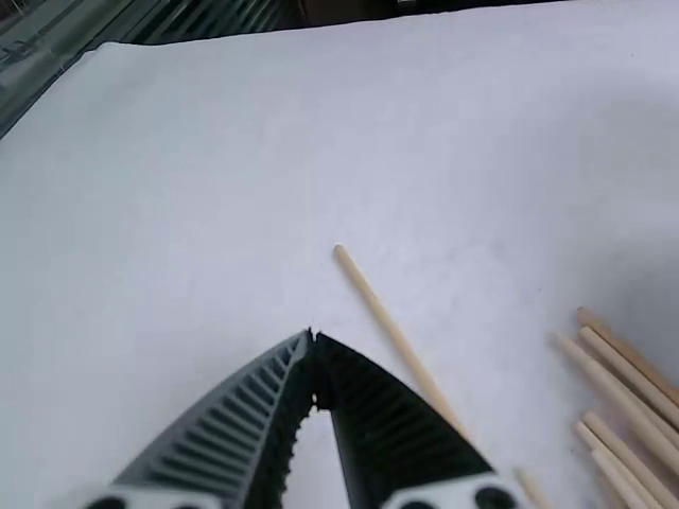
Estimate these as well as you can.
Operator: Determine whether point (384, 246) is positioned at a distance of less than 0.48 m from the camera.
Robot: Yes
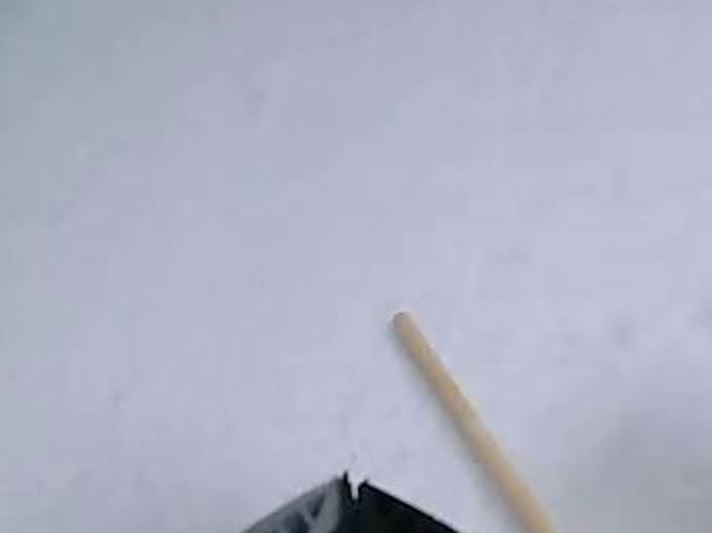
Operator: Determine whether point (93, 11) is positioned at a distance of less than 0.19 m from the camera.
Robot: No
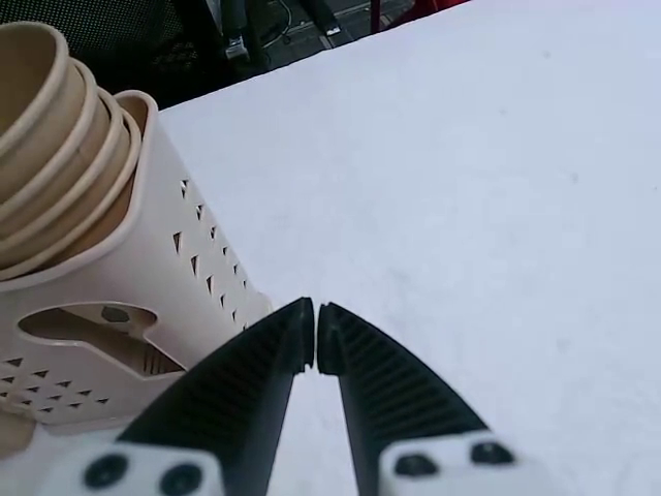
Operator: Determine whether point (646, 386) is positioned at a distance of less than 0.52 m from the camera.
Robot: Yes
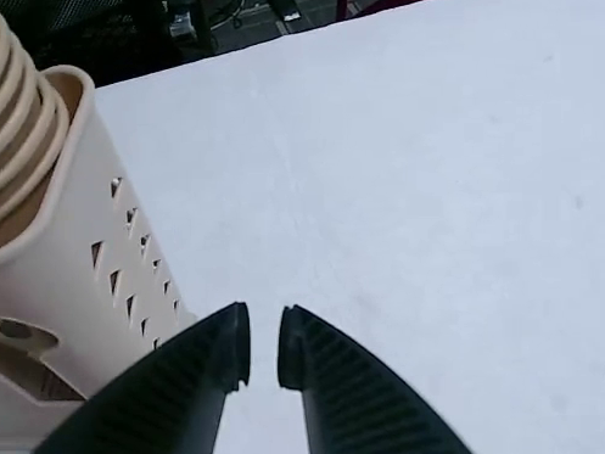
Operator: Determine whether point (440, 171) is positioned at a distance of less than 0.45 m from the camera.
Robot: Yes
